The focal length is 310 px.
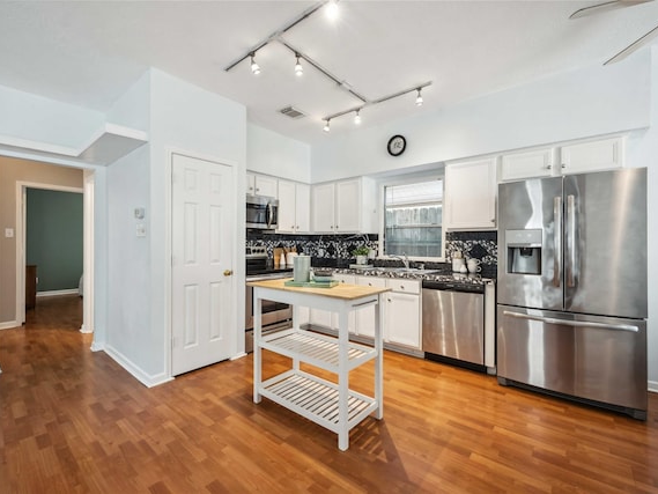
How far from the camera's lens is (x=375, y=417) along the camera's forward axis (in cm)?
231

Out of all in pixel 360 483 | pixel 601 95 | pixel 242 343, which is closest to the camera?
pixel 360 483

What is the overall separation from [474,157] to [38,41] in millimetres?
4014

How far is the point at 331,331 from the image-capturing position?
439 cm

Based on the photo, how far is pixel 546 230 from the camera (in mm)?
2624

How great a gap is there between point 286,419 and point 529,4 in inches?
131

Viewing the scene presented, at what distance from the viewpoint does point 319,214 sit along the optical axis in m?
4.85

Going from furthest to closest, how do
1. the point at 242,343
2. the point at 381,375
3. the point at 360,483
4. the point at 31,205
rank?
1. the point at 31,205
2. the point at 242,343
3. the point at 381,375
4. the point at 360,483

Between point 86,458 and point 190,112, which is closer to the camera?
point 86,458

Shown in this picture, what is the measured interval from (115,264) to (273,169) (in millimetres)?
2242

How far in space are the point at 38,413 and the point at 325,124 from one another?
156 inches

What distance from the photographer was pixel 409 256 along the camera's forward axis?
427 cm

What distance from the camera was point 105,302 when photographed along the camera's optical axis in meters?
3.77

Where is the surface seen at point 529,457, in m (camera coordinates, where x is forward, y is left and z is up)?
(1.88, -1.22, -1.28)

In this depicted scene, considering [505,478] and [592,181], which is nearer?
[505,478]

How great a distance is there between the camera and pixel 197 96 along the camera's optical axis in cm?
314

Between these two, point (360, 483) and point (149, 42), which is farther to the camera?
point (149, 42)

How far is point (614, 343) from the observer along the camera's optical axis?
2375mm

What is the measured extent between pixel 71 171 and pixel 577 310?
22.5 feet

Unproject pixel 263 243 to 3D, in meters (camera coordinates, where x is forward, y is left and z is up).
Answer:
(4.59, 0.97, 0.05)

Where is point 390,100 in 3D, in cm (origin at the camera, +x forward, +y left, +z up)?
(339, -68, 161)

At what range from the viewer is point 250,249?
4332mm

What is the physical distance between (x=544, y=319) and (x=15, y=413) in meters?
4.25
